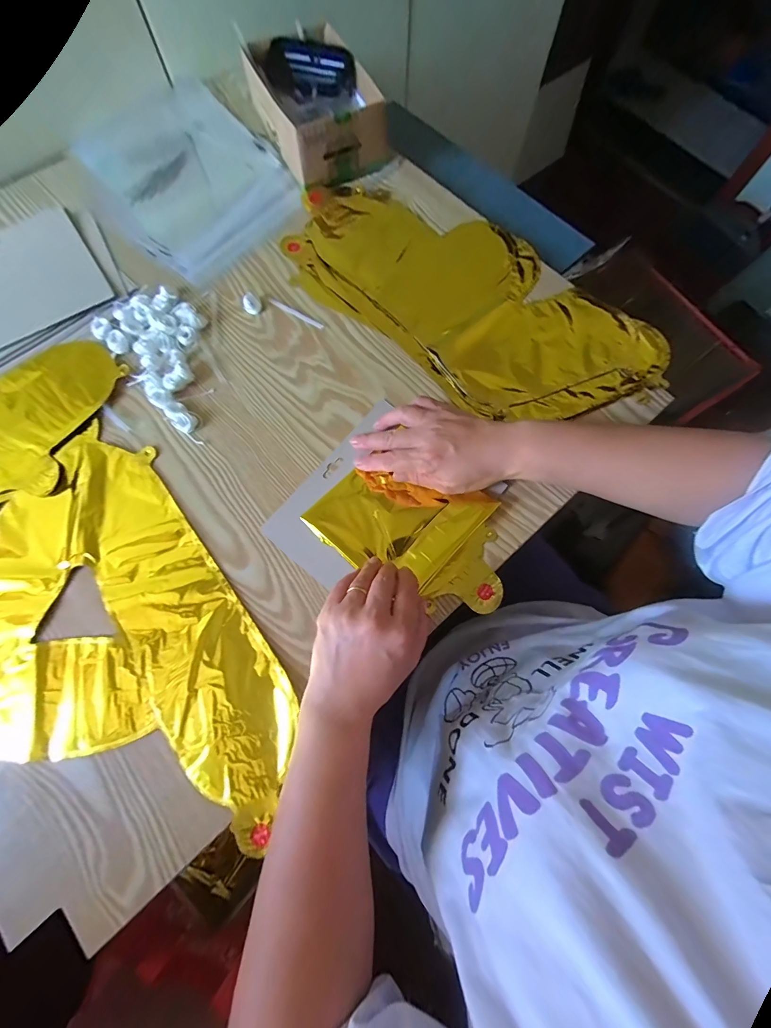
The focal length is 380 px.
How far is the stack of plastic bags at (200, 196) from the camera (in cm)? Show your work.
Endpoints: (124, 110), (242, 258)
True size ≈ 26.0 cm
Apparent size = √((242 − 124)² + (258 − 110)²) = 189 px
Depth = focal length × true size ÷ apparent size = 380 × 26.0 ÷ 189 = 52.3 cm
